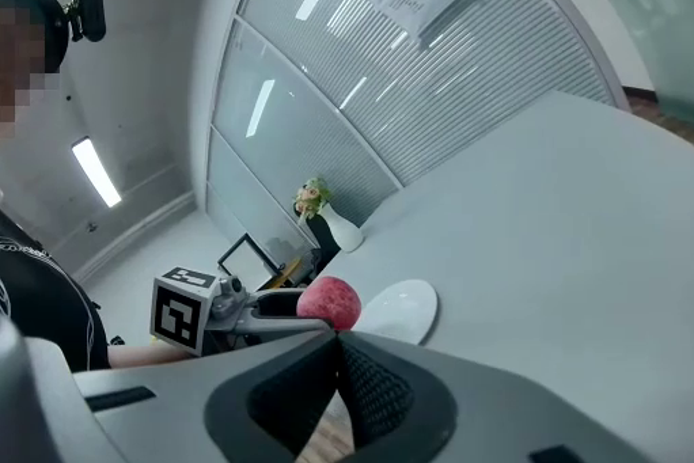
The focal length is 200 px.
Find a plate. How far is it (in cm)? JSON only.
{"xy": [401, 310], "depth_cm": 29.0}
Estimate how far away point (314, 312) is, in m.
0.206
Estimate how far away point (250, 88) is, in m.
1.317
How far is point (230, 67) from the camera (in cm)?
127.6
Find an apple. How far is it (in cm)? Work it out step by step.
Position in the image: (332, 302)
Edges: (303, 292), (360, 312)
Span in the image = √((360 − 303)² + (312 − 292)²) = 60 px
Actual span ≈ 6.6 cm
Depth = focal length × actual span / span in the image = 200 × 6.6 / 60 = 22.0 cm
